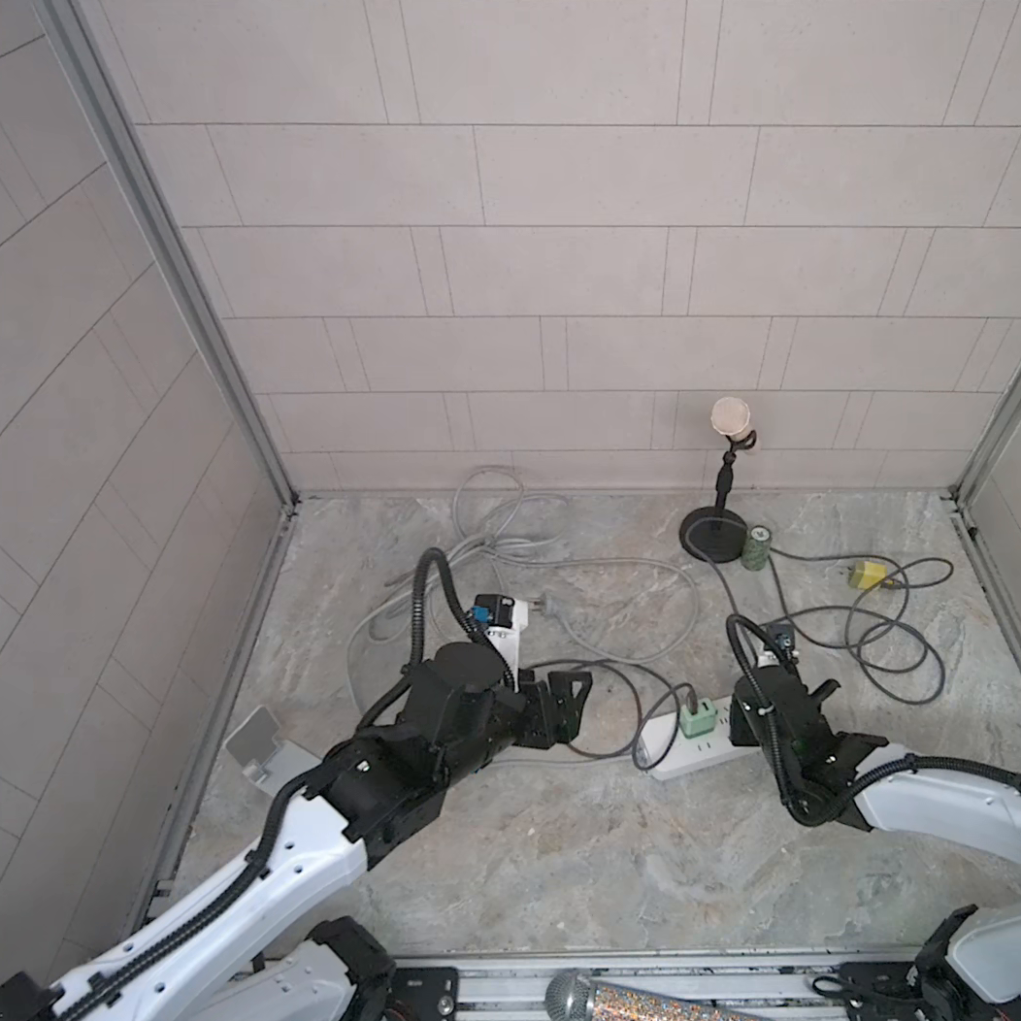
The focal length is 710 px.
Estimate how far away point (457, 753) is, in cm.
58.3
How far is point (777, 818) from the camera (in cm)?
86.8
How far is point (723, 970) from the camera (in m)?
0.77
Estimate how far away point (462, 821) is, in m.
0.86
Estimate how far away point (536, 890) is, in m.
0.81
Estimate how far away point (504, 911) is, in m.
0.80
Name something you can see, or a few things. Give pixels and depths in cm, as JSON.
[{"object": "green charger plug", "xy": [704, 720], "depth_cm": 87.3}, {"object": "green camouflage tape roll", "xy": [756, 545], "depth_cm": 107.0}, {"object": "beige microphone on stand", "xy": [713, 533], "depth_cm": 114.0}, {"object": "glitter handheld microphone", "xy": [574, 1000], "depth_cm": 70.3}]
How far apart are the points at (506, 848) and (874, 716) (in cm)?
50.8
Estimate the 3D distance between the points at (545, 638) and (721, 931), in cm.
43.5
